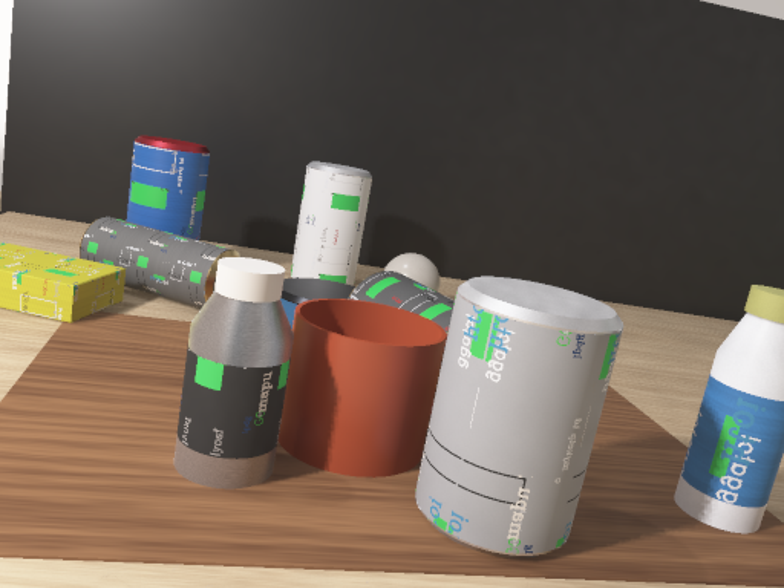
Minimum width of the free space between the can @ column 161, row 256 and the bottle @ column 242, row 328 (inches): 8.5
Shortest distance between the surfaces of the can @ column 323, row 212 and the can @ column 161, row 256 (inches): 4.7
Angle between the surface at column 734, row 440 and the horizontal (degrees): 90
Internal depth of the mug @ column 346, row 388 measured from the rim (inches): 2.6
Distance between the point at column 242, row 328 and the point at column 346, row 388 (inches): 2.5
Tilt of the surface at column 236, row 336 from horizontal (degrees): 62
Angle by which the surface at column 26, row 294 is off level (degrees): 90
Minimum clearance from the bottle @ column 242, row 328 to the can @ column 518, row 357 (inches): 2.7
